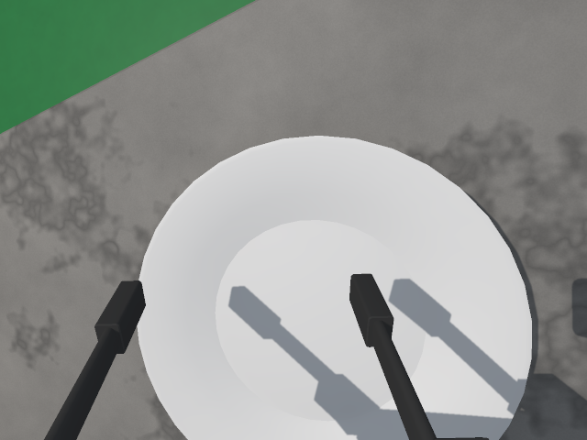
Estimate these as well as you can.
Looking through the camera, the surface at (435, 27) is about 21 centimetres away.
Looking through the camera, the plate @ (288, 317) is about 24 centimetres away.
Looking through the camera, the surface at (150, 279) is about 23 centimetres away.
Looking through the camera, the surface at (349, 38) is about 22 centimetres away.
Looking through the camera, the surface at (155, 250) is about 23 centimetres away.
